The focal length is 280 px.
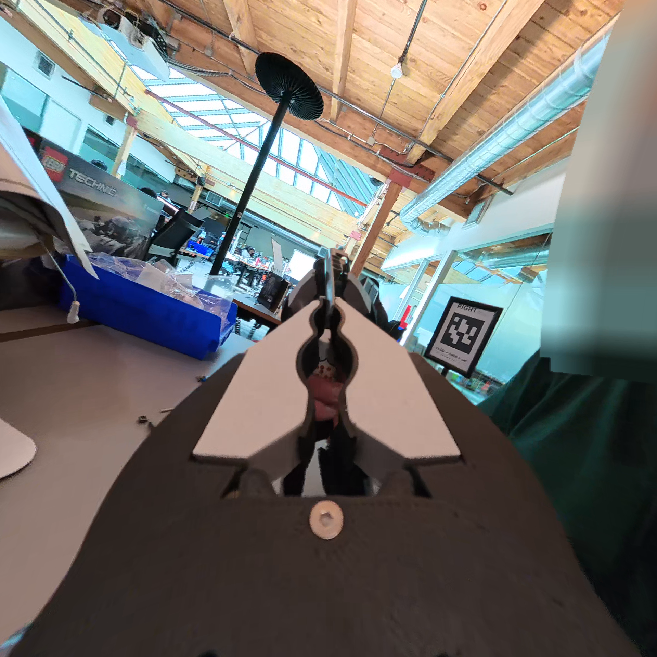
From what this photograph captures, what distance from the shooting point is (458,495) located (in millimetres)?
56

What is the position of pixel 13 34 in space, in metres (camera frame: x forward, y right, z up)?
(4.688, -5.351, 5.002)

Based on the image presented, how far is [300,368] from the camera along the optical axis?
0.090 metres

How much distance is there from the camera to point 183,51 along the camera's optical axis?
12.417 feet

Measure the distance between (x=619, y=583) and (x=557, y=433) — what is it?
0.378 feet

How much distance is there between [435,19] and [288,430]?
365.4 cm

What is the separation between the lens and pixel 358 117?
399.1 centimetres

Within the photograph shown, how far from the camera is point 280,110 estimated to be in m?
1.537

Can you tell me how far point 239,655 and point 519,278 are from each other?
4.654 m

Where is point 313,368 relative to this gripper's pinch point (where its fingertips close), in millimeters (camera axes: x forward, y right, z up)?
(-43, -6, -31)

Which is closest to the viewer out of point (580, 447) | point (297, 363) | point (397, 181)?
point (297, 363)

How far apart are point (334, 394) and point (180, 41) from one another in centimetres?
564.6

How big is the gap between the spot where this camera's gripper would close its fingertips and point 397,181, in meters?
4.714

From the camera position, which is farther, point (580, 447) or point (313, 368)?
point (580, 447)

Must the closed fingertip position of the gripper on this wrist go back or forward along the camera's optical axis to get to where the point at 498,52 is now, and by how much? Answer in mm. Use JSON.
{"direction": "forward", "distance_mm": 1978}

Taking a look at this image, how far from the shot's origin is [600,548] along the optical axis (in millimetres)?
216

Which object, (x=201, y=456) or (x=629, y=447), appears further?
(x=629, y=447)

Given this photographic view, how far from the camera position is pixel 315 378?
0.747 feet

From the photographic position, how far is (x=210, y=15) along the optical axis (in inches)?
136.09

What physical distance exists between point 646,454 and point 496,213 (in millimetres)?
4196

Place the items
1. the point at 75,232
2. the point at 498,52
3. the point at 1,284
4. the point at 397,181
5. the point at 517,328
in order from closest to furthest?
the point at 75,232
the point at 1,284
the point at 498,52
the point at 517,328
the point at 397,181

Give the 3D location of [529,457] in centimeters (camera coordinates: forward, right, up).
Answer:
(29.0, 21.2, -13.6)

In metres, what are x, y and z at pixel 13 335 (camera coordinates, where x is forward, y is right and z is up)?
(0.376, -0.430, -0.010)

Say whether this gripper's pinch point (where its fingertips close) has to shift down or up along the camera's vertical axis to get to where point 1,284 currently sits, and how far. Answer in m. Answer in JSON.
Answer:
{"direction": "up", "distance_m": 0.048}

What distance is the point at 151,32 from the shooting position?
3.330 m

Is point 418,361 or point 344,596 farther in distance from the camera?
point 418,361

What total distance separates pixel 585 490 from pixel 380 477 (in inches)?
11.40
